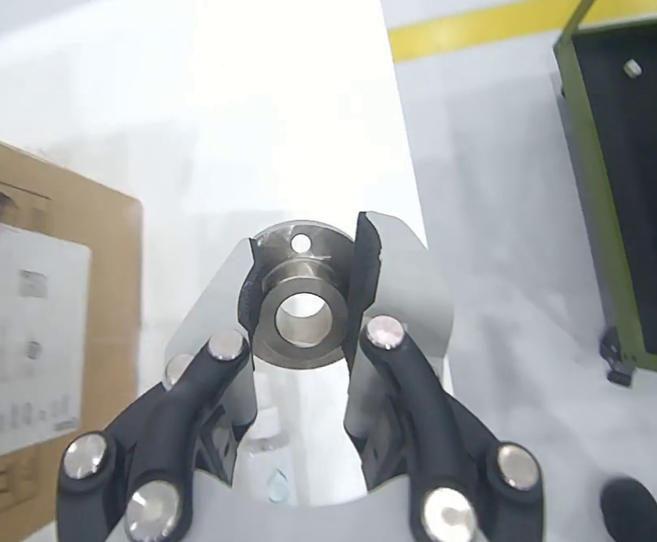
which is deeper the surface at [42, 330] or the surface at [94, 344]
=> The farther one is the surface at [94, 344].
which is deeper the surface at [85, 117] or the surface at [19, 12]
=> The farther one is the surface at [19, 12].
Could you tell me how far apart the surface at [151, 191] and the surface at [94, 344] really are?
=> Roughly 14.2 cm in a straight line.
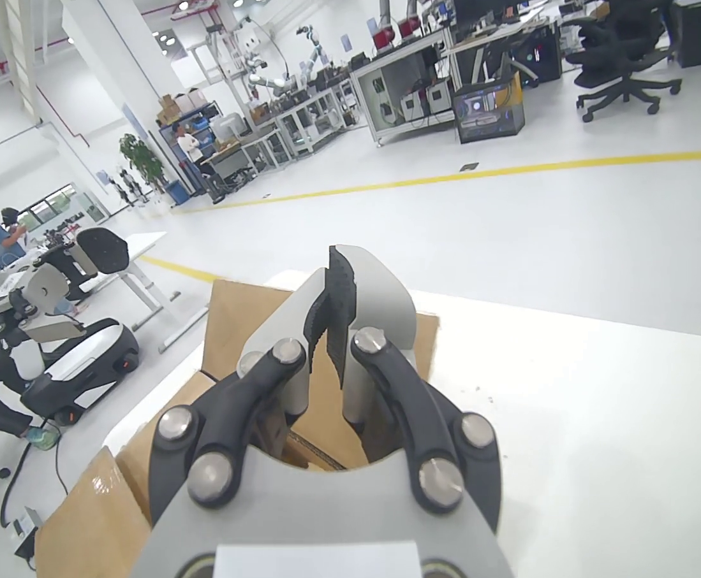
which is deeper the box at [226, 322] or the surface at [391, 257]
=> The farther one is the surface at [391, 257].
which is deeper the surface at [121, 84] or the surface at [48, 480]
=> The farther one is the surface at [121, 84].
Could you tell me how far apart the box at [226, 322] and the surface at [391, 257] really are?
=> Roughly 137.6 cm in a straight line.
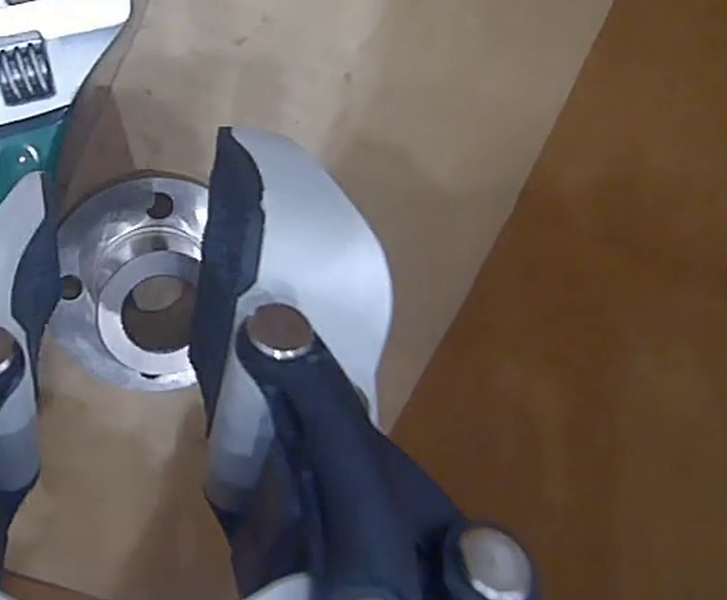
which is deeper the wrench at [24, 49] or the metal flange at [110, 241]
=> The farther one is the metal flange.
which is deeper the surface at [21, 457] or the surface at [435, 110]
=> The farther one is the surface at [435, 110].
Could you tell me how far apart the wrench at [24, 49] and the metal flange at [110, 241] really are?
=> Roughly 5.0 cm in a straight line.
